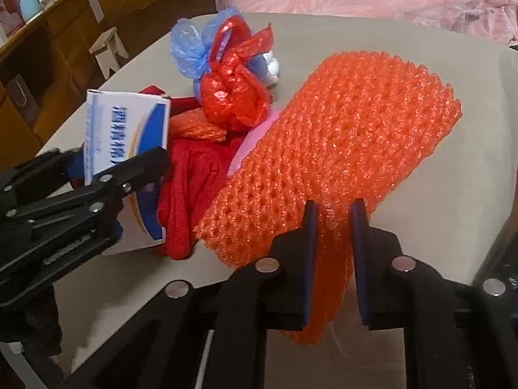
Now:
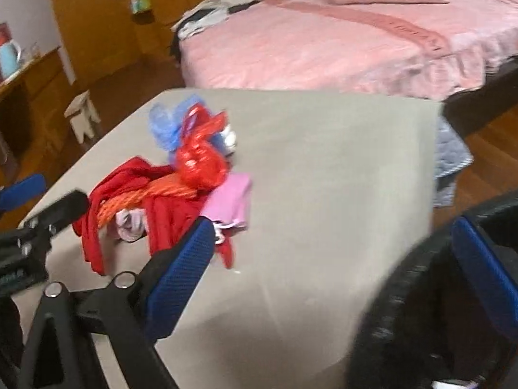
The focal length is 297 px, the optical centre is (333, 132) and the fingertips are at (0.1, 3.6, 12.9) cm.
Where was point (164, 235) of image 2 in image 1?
[179, 195]
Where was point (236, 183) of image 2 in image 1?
[279, 123]
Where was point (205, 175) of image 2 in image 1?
[239, 110]
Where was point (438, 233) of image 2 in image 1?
out of view
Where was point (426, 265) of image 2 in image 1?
out of view
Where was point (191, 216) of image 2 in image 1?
[218, 168]
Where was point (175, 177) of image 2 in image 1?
[199, 113]
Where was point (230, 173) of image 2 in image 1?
[272, 109]
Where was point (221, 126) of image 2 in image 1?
[264, 47]
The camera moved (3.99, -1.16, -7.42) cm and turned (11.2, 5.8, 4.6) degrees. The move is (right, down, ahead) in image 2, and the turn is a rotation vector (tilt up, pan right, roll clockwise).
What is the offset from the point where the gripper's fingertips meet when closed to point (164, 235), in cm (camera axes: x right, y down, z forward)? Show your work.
Match in image 1: (179, 195)
Lens distortion: too large to triangulate
Depth by eye ≈ 22.1 cm
Right of the camera ≈ -15.1 cm
Down from the camera ≈ 9.1 cm
Offset = (right, down, depth) - fingertips = (-15.1, 9.1, 22.1) - (0.1, 3.6, 12.9) = (-15.2, 5.5, 9.2) cm
Between the fingers? no
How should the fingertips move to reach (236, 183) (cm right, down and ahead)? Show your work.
Match in image 1: (279, 123)
Lens distortion: too large to triangulate
Depth by eye ≈ 29.7 cm
Right of the camera ≈ -10.2 cm
Down from the camera ≈ 5.3 cm
Offset = (right, down, depth) - fingertips = (-10.2, 5.3, 29.7) - (0.1, 3.6, 12.9) = (-10.3, 1.7, 16.8) cm
Between the fingers? no
